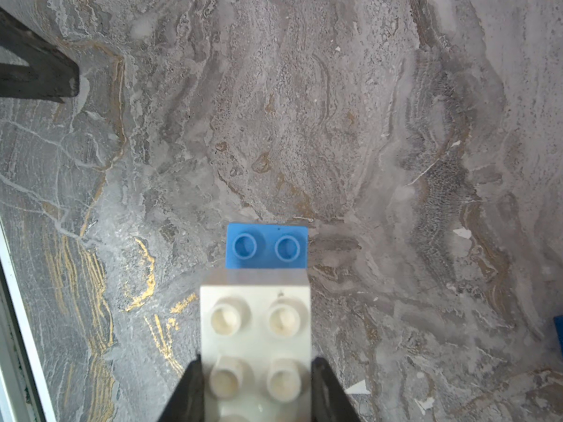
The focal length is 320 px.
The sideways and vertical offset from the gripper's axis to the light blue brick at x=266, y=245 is 0.1cm to the right and 2.6cm up.
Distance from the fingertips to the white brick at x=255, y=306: 2.3cm.
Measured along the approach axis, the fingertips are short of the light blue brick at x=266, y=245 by 2.9cm.
